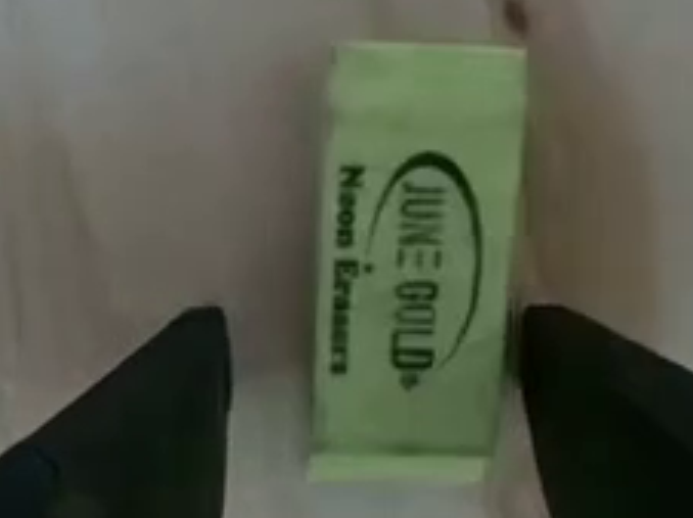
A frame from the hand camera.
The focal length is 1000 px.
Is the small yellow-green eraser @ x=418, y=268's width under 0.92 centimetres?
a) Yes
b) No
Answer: b) No
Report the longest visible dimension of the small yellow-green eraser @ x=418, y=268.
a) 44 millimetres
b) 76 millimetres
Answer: a) 44 millimetres
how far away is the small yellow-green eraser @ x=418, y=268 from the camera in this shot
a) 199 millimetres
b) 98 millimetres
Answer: b) 98 millimetres
